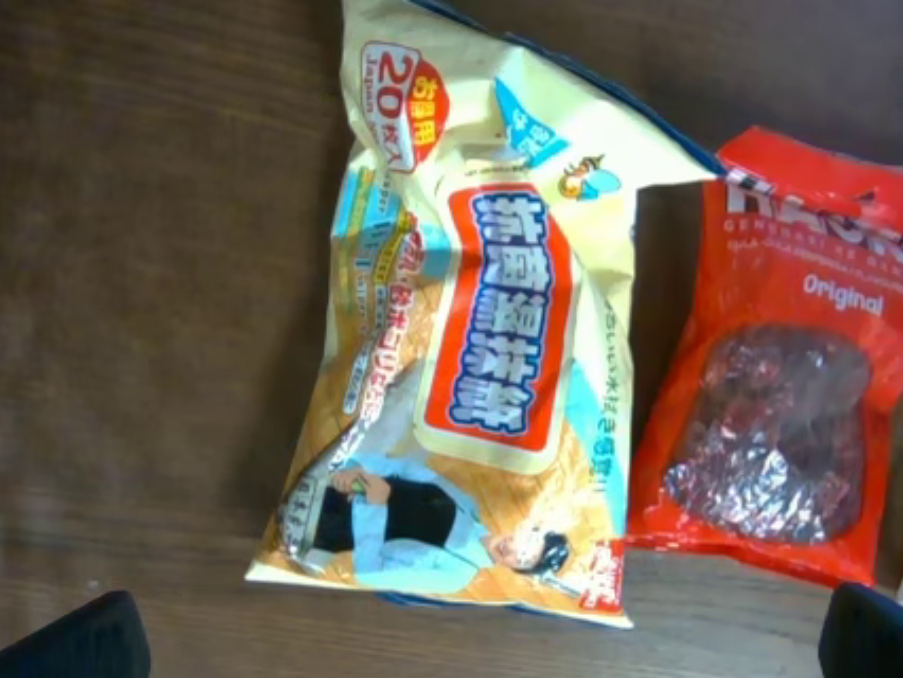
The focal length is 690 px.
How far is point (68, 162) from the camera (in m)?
0.25
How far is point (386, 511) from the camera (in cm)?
22.8
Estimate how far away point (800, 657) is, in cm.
28.6
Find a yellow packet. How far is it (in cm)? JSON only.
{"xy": [456, 501], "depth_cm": 22.6}
